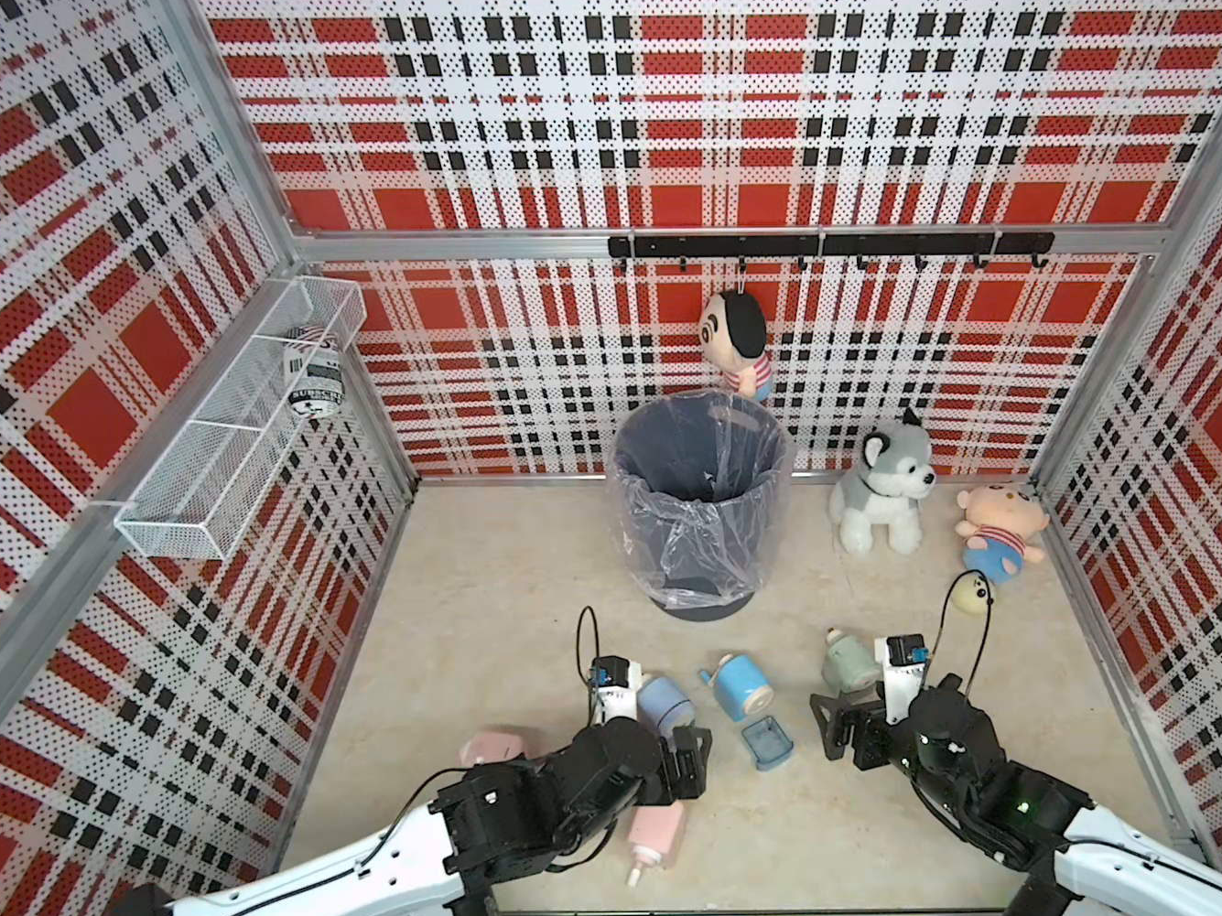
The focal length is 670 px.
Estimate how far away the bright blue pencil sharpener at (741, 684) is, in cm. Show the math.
True size ≈ 8.9 cm
Opposite edges: (722, 656), (760, 712)
Apparent size = √((760 - 722)² + (712 - 656)²) = 68 px
Distance = focal length × true size / apparent size = 670 × 8.9 / 68 = 87.7 cm
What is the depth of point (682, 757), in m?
0.651
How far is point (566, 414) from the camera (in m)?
1.190
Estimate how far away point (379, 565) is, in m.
1.181
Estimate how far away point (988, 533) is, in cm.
106.8
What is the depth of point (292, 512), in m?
0.940
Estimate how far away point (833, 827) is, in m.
0.849
